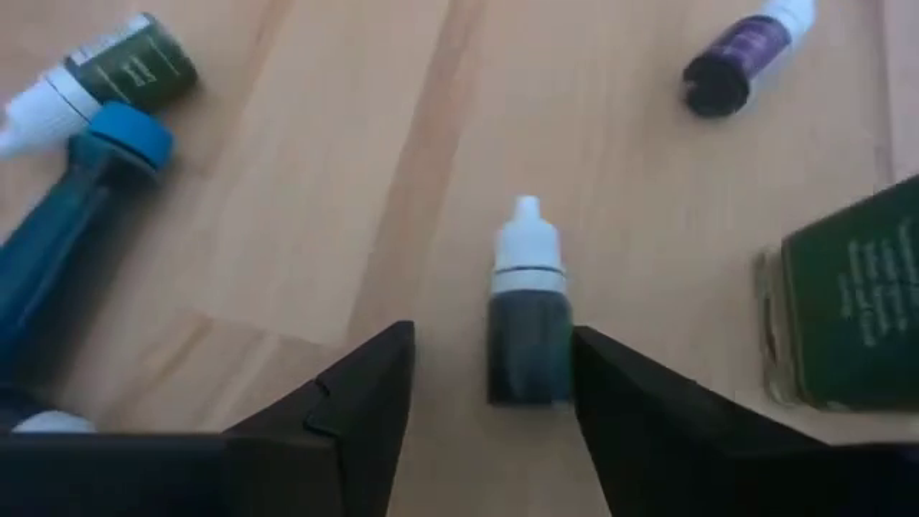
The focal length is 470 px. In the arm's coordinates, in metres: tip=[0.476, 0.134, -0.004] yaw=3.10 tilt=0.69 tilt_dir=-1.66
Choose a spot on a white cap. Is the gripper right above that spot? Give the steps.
White cap: at (529, 250)
Where the gripper would land: (501, 340)
Error right in the image ≈ 0.005 m
Error up in the image ≈ 0.018 m
Image right, in the arm's axes = (cos(yaw), sin(yaw)) = (cos(3.10), sin(3.10)) = (-0.999, 0.042)
Image up, in the arm's axes = (-sin(yaw), cos(yaw)) = (-0.042, -0.999)
Move = error right × image right + error up × image up = 0.005 × (-0.999, 0.042) + 0.018 × (-0.042, -0.999) = (-0.006, -0.018) m
New position = tip + move = (0.476, 0.134) + (-0.006, -0.018) = (0.470, 0.116) m
Distance to move = √((-0.006)² + (-0.018)²) = 0.019 m
Lined up (within 0.02 m)? 0.019 < 0.02, so yes
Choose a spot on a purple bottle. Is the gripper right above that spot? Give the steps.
Purple bottle: at (740, 59)
Where the gripper would land: (501, 340)
Error right in the image ≈ 0.062 m
Error up in the image ≈ 0.070 m
Image right, in the arm's axes = (cos(yaw), sin(yaw)) = (cos(3.10), sin(3.10)) = (-0.999, 0.042)
Image up, in the arm's axes = (-sin(yaw), cos(yaw)) = (-0.042, -0.999)
Move = error right × image right + error up × image up = 0.062 × (-0.999, 0.042) + 0.070 × (-0.042, -0.999) = (-0.065, -0.067) m
New position = tip + move = (0.476, 0.134) + (-0.065, -0.067) = (0.411, 0.067) m
Distance to move = √((-0.065)² + (-0.067)²) = 0.093 m
Lined up (within 0.02 m)? 0.093 ≥ 0.02, so no
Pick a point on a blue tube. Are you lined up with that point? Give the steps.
Blue tube: at (72, 237)
Where the gripper would land: (501, 340)
Error right in the image ≈ -0.096 m
Error up in the image ≈ 0.019 m
Image right, in the arm's axes = (cos(yaw), sin(yaw)) = (cos(3.10), sin(3.10)) = (-0.999, 0.042)
Image up, in the arm's axes = (-sin(yaw), cos(yaw)) = (-0.042, -0.999)
Move = error right × image right + error up × image up = -0.096 × (-0.999, 0.042) + 0.019 × (-0.042, -0.999) = (0.095, -0.023) m
New position = tip + move = (0.476, 0.134) + (0.095, -0.023) = (0.571, 0.111) m
Distance to move = √(0.095² + (-0.023)²) = 0.098 m
Lined up (within 0.02 m)? 0.098 ≥ 0.02, so no
